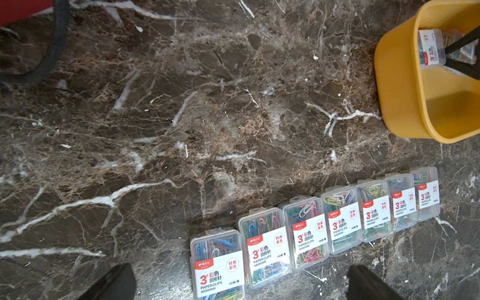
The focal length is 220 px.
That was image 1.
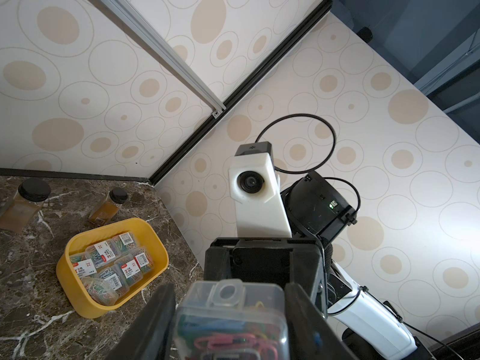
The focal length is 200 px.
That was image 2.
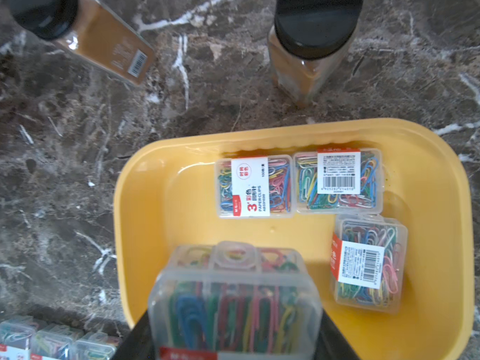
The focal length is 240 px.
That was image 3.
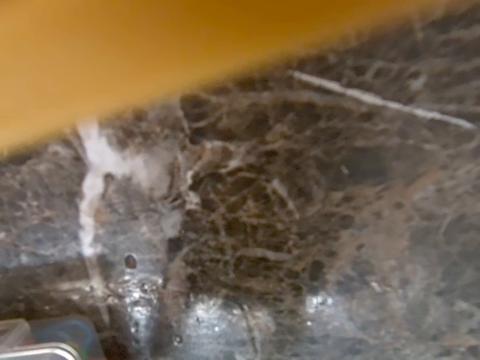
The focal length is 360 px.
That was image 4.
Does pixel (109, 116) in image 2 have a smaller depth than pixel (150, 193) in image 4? Nope.
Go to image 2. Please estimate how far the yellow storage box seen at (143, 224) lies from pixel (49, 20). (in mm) About 458 mm.
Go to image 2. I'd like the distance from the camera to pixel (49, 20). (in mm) About 320 mm.
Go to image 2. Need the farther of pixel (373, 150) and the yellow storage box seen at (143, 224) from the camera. Pixel (373, 150).
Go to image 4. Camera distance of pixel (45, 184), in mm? About 87 mm.
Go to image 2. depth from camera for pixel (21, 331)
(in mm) About 299 mm.
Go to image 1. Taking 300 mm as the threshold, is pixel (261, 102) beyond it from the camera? Nope.
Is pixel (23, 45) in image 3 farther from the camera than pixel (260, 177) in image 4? Yep.
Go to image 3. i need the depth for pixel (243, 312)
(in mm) About 66 mm.
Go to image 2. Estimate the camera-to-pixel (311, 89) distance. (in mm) About 763 mm.
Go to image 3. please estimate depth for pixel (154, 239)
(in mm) About 225 mm.
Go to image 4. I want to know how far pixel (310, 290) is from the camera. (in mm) About 96 mm.
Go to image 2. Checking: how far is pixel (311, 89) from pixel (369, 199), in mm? About 417 mm.
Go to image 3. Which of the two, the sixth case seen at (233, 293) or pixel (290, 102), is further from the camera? Pixel (290, 102).
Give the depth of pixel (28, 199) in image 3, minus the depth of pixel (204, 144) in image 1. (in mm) 46 mm.
